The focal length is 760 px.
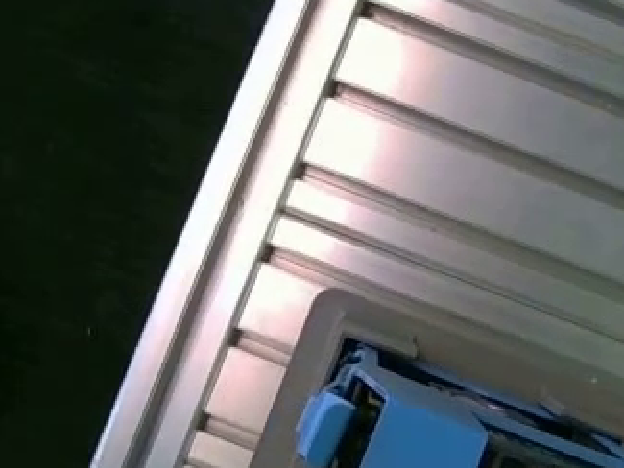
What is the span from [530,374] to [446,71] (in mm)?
140

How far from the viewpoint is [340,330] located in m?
0.325

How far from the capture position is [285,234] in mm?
343

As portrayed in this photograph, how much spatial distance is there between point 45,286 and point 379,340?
96.4 cm

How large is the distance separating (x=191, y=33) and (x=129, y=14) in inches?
3.90

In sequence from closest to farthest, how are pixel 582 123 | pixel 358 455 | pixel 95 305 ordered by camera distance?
pixel 358 455, pixel 582 123, pixel 95 305

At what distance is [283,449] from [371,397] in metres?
0.148

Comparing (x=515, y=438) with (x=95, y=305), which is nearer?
(x=515, y=438)

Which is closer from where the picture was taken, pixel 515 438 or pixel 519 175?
pixel 515 438

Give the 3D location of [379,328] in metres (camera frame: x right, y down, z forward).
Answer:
(0.029, 0.041, 0.325)

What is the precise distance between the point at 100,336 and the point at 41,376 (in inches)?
4.18

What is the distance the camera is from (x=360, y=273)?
33.8 cm

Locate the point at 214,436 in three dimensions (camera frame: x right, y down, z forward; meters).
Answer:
(-0.042, 0.089, 0.342)

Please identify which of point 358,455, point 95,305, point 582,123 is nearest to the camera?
point 358,455

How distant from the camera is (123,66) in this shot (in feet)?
3.887

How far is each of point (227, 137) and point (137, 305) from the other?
2.805 ft

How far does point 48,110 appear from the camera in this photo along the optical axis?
1.192 meters

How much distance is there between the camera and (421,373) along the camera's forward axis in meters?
0.303

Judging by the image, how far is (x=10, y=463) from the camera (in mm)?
1167

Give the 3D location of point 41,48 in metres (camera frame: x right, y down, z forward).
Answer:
(-0.408, -0.282, 1.200)

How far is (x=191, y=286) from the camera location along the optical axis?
0.345 meters

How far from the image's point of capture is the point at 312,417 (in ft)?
0.598

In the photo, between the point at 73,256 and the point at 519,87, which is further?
the point at 73,256
